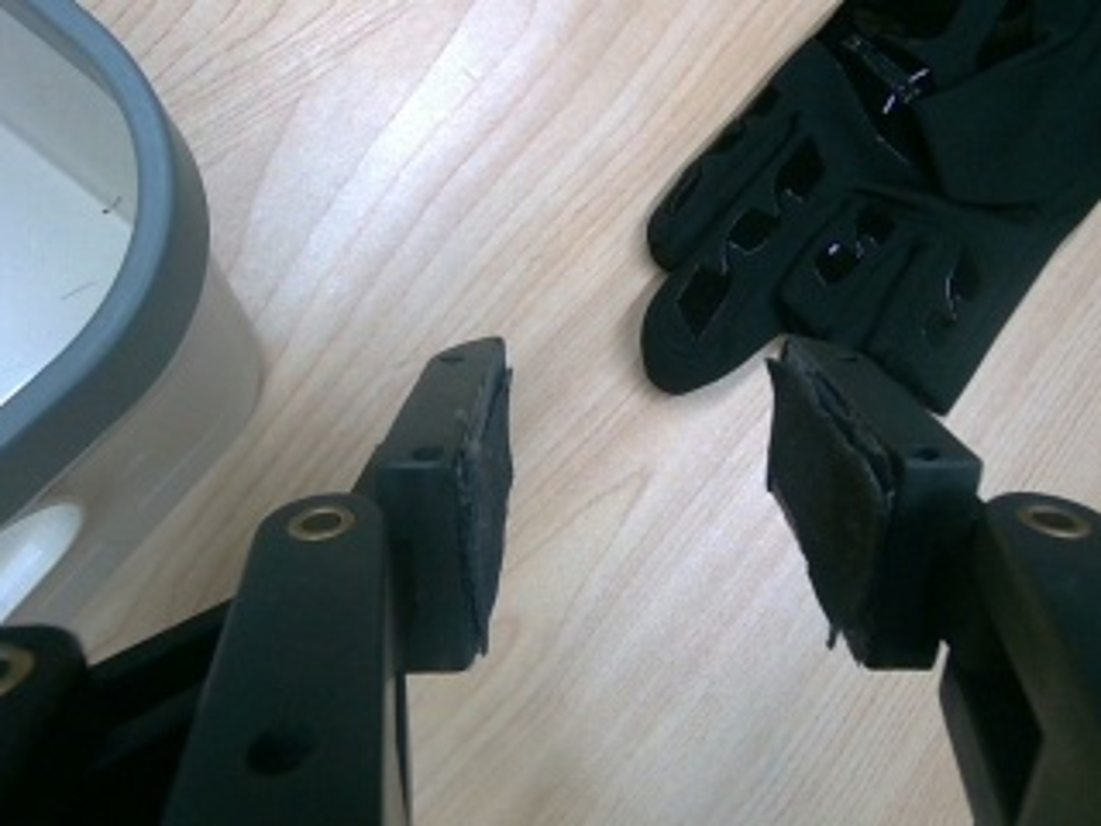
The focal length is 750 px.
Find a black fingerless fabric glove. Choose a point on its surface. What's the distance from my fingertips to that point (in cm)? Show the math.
Where the fingertips would meet: pixel (658, 426), depth ≈ 11.2 cm
Black fingerless fabric glove: pixel (861, 225), depth ≈ 20.2 cm
Ahead = object depth − fingertip depth = 20.2 − 11.2 = 9.0 cm
Right of the fingertips ≈ 6.3 cm
Down from the fingertips ≈ -5.3 cm
Total distance = √(ahead² + right² + down²) = √(9.0² + 6.3² + (-5.3)²) = 12.2 cm
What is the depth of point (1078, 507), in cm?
7.4
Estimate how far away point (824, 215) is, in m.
0.200
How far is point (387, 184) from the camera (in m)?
0.197
